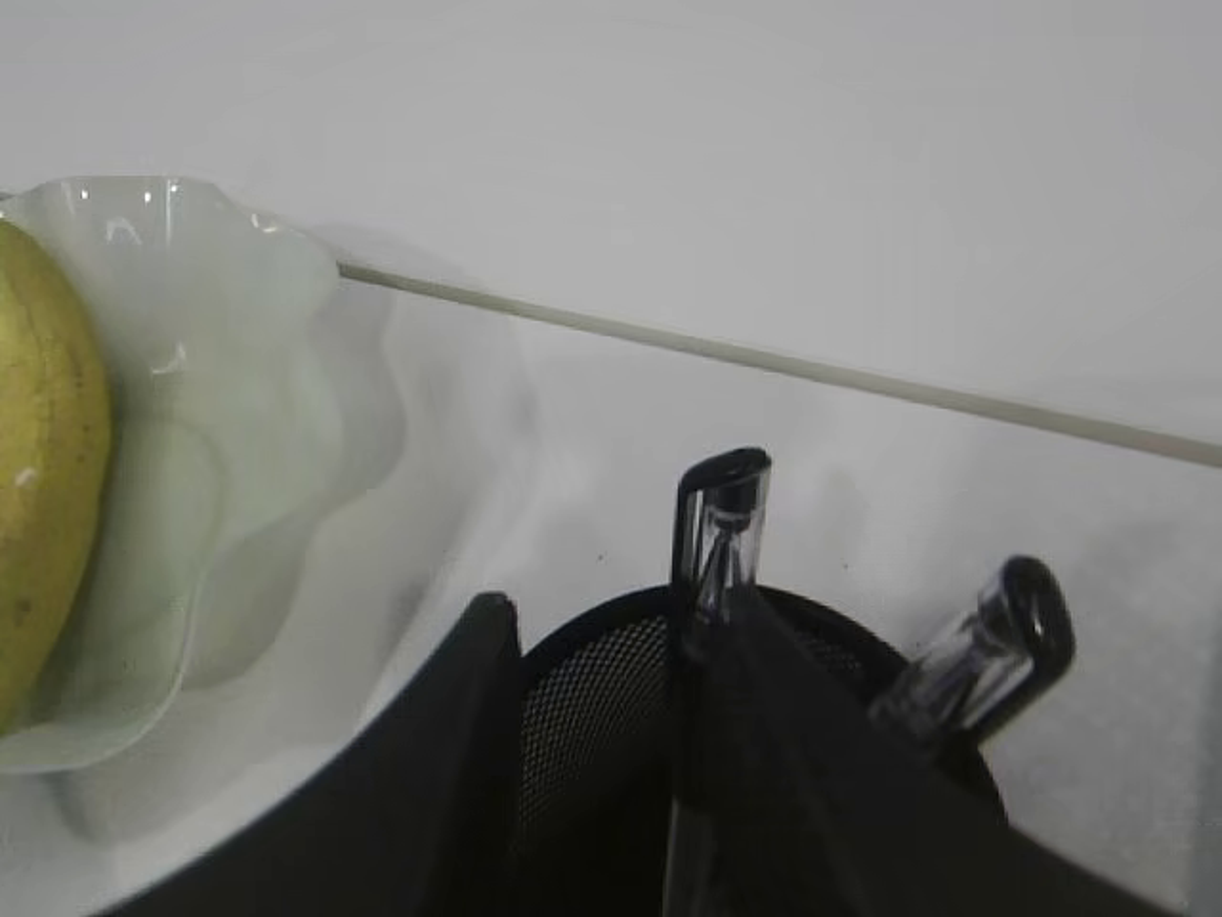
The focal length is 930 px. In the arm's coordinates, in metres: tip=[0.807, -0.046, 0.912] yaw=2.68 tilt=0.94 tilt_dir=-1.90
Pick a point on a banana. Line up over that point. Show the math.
Banana: pixel (52, 373)
Spot straight below the gripper: (693, 772)
Error right in the image ≈ -0.199 m
Error up in the image ≈ 0.128 m
Image right, in the arm's axes = (cos(yaw), sin(yaw)) = (cos(2.68), sin(2.68)) = (-0.895, 0.445)
Image up, in the arm's axes = (-sin(yaw), cos(yaw)) = (-0.445, -0.895)
Move = error right × image right + error up × image up = -0.199 × (-0.895, 0.445) + 0.128 × (-0.445, -0.895) = (0.121, -0.203) m
Goal = tip + move = (0.807, -0.046) + (0.121, -0.203) = (0.928, -0.249) m
Distance to move = √(0.121² + (-0.203)²) = 0.236 m
Lined up already (within 0.02 m)? 0.236 ≥ 0.02, so no
